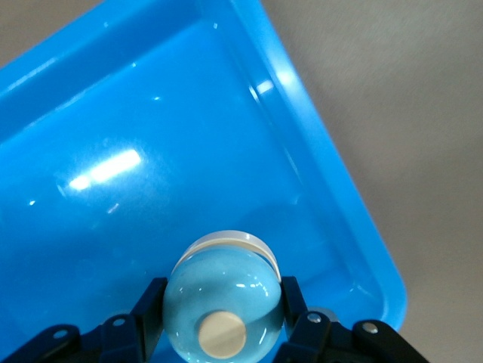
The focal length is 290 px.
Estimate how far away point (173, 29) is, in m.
0.183
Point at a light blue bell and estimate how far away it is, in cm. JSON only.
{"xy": [225, 302], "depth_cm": 11.9}
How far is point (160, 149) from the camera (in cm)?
20.1
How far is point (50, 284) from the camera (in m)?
0.220
